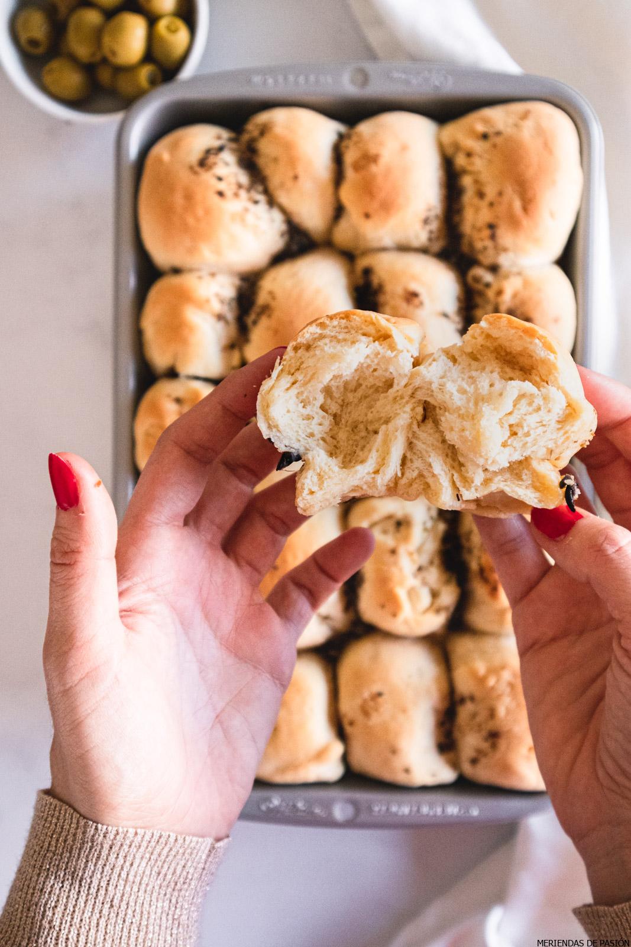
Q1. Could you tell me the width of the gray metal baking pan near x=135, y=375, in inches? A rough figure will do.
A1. 9 inches.

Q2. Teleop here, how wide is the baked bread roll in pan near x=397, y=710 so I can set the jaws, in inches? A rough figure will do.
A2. 2 inches.

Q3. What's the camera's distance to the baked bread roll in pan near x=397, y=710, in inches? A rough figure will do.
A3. 23 inches.

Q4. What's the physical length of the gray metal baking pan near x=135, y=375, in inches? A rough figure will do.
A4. 14 inches.

